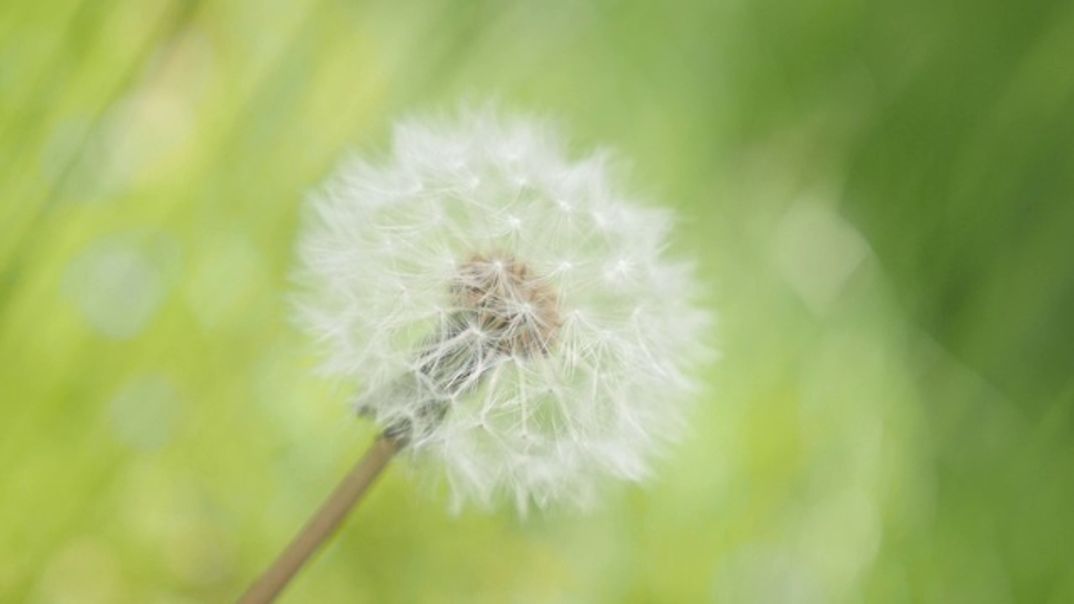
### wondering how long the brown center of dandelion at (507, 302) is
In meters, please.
0.012 meters

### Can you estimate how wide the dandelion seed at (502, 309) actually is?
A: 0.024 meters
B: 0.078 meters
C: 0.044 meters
C

